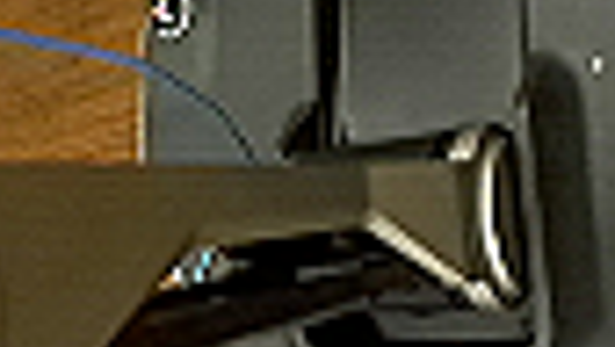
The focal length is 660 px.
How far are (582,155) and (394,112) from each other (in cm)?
18.2

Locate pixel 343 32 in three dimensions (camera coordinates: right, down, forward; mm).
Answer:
(34, -129, 604)

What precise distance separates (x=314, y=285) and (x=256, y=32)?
36.0 cm

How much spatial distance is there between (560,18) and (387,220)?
0.719 feet

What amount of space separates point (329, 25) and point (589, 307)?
1.106 feet

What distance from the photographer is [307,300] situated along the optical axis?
1.031ft

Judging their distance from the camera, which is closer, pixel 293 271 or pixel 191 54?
pixel 293 271

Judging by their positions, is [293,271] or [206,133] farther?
[206,133]

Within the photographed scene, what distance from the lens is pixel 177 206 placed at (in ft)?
0.755

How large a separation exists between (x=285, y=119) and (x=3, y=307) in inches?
17.47

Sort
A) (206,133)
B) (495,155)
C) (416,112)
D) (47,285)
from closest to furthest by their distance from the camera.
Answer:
1. (47,285)
2. (495,155)
3. (416,112)
4. (206,133)

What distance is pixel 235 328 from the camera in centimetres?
27.0

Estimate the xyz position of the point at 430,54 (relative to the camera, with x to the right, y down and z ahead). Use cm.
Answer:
(10.3, -10.0, 54.4)

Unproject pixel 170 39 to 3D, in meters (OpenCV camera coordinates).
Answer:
(-0.137, -0.137, 0.700)

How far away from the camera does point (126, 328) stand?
23.4cm

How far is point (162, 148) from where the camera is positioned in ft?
2.264

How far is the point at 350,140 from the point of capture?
1.907 ft

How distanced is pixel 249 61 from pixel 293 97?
0.226 feet

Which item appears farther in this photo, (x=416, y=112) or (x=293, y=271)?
(x=416, y=112)

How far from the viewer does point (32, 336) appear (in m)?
0.181

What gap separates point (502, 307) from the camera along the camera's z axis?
0.386 metres

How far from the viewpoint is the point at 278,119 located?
1.957ft

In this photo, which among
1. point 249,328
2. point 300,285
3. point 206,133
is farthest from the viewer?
point 206,133
